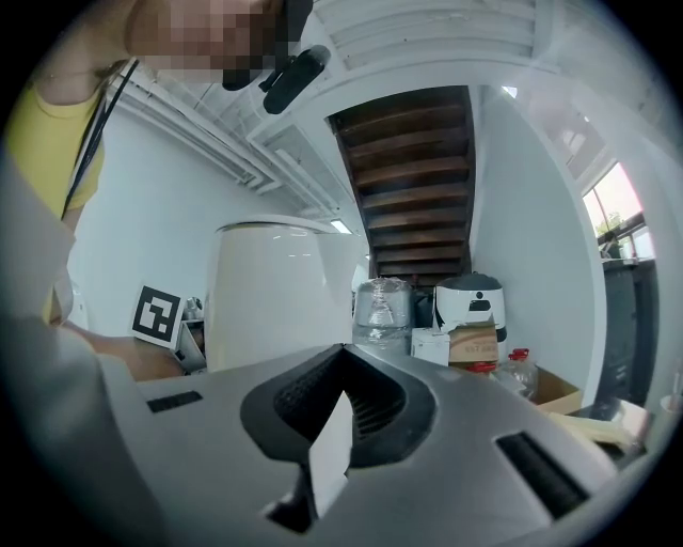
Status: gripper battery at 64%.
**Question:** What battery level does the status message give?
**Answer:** The gripper battery is at 64%.

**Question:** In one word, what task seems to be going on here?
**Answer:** Grasping

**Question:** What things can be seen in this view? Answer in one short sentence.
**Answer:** There is a white kettle-like container, a black and white square marker, cardboard boxes, a clear container with a red top, a staircase and a person in a yellow shirt.

**Question:** Say which is nearer to the lens: the surface at (455, 297) or the surface at (310, 192).
**Answer:** surface at (455, 297)

**Question:** depth of the surface at (375, 165)
Measure in m.
**Answer:** 1.52

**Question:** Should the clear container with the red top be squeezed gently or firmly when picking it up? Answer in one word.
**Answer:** Gently

**Question:** If I'm looking through this camera, how far away is the point seen at (383, 309)? Measure in m.
**Answer:** 1.37

